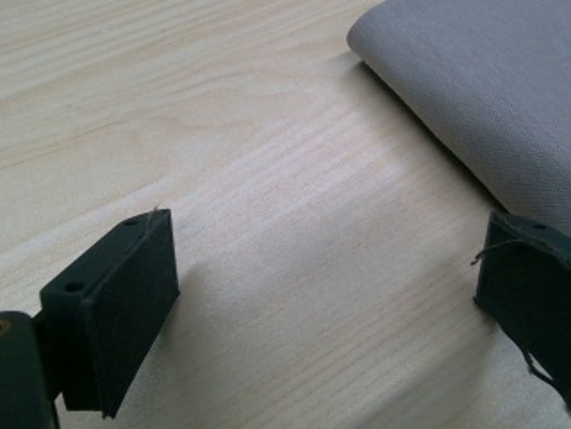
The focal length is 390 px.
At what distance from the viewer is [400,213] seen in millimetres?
112

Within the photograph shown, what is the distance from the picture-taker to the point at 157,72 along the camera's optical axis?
0.141 m

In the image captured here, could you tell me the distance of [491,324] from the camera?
9.6 cm

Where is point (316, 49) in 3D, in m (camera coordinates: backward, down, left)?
(-0.146, -0.063, -0.012)

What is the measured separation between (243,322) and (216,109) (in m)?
0.073

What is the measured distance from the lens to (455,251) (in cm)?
10.6

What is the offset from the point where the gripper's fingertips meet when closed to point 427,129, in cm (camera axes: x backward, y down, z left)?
(-1.5, -3.5, -3.4)

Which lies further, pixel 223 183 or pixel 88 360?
pixel 223 183

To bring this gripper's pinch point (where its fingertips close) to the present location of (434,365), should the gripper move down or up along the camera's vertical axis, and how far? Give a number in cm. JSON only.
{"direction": "down", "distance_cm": 3.0}

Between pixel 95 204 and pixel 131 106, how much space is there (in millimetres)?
39

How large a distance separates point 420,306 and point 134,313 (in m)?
0.068

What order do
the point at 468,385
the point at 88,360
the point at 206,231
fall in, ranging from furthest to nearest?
1. the point at 206,231
2. the point at 468,385
3. the point at 88,360

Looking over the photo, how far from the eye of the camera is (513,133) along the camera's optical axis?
4.26 inches

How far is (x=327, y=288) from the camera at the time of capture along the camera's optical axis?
102 mm

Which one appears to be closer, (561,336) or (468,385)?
(561,336)

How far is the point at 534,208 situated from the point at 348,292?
0.057m

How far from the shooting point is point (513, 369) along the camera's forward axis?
3.59 inches

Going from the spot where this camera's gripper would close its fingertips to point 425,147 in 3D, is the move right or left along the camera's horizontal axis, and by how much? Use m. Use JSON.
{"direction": "right", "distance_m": 0.032}

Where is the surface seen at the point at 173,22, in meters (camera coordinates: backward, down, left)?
(-0.155, -0.077, 0.045)

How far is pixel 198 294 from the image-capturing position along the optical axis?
0.101 metres

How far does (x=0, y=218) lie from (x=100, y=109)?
1.82 inches

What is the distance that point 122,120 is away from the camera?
130mm

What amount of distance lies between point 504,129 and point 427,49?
0.121 ft

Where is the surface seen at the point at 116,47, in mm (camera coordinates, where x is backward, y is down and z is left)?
(-148, -64, 64)

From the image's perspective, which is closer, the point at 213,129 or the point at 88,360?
the point at 88,360

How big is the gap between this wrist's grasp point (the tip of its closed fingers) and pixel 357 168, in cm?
2.4

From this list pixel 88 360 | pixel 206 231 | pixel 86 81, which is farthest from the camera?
pixel 86 81
